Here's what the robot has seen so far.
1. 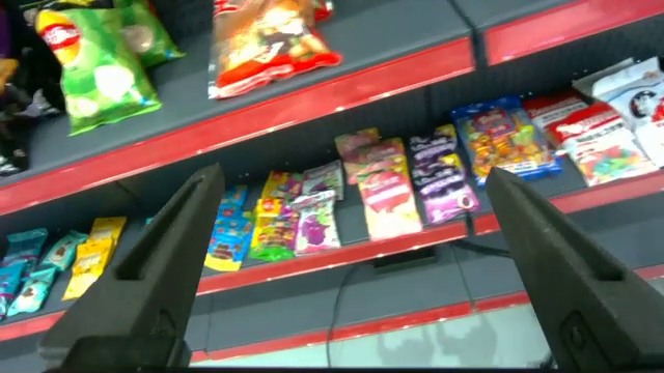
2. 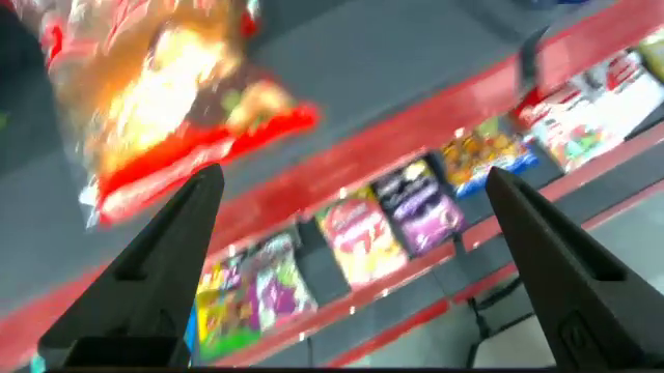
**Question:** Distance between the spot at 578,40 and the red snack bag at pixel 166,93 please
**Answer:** About 306 millimeters.

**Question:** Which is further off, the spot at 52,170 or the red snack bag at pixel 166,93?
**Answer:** The spot at 52,170.

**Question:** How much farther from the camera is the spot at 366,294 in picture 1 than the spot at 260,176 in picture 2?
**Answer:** 832 millimeters.

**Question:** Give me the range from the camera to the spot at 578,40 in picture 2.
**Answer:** About 260 millimeters.

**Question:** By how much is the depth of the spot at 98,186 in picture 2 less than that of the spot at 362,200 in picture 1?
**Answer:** 558 millimeters.

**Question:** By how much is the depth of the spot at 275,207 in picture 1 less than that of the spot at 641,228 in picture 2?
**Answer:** 134 millimeters.

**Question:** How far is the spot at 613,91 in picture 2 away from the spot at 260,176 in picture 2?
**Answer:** About 738 millimeters.

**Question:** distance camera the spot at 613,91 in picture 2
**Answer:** About 650 millimeters.

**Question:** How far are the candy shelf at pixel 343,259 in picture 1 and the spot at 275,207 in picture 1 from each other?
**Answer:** About 222 millimeters.

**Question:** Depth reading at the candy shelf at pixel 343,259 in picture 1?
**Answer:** About 772 millimeters.

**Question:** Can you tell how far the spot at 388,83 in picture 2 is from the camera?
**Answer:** About 264 millimeters.

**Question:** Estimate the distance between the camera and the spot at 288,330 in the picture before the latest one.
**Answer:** About 1080 millimeters.

